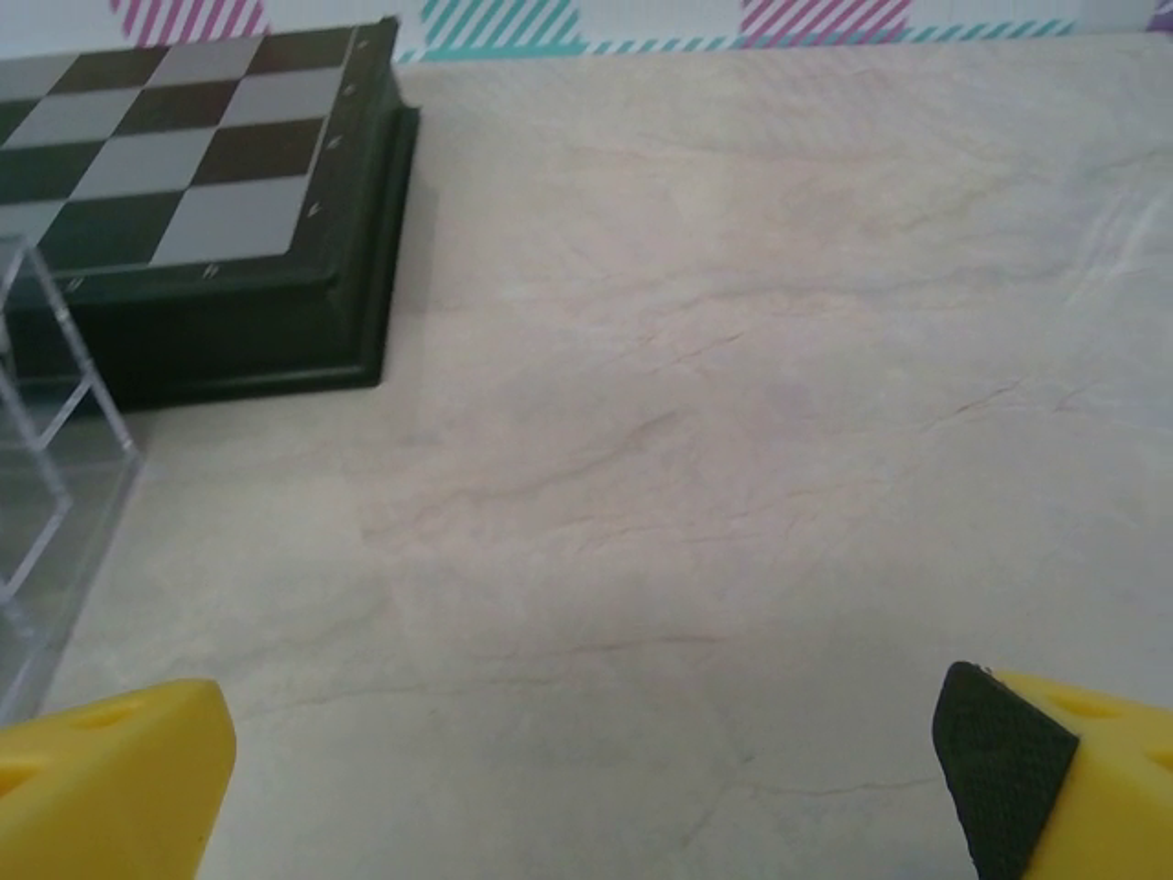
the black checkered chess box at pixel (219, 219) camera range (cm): 21.9
